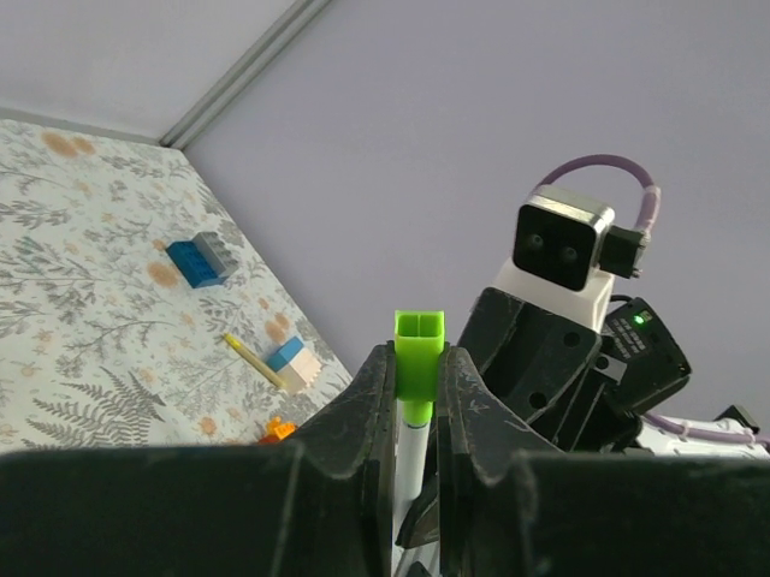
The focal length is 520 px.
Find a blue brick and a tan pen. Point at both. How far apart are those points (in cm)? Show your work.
Blue brick: at (193, 265), depth ~ 67.3 cm
Tan pen: at (235, 343), depth ~ 66.1 cm
Difference across the image ~ 11.7 cm
Depth difference = 67.3 - 66.1 = 1.2 cm
Distance = sqrt(difference across the image**2 + depth difference**2) = sqrt(11.7**2 + 1.2**2) = 11.8 cm
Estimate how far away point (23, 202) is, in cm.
52.9
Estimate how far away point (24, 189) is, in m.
0.54
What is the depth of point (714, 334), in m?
0.77
